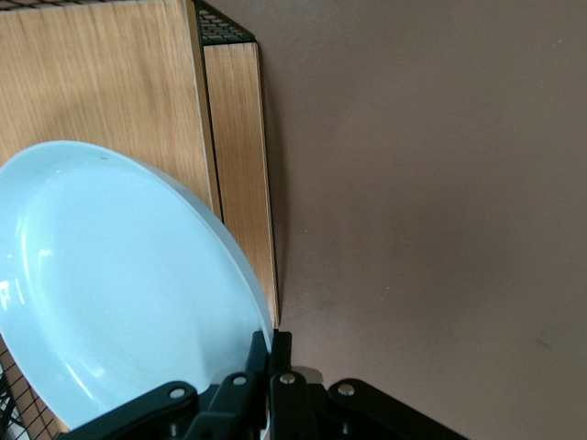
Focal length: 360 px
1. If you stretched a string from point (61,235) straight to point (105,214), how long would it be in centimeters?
3.7
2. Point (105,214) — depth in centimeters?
17.3
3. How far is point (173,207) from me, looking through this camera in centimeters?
15.7
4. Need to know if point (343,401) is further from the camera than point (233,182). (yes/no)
No
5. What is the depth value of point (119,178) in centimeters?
16.2
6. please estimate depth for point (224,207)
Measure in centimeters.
35.4
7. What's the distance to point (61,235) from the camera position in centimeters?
18.9
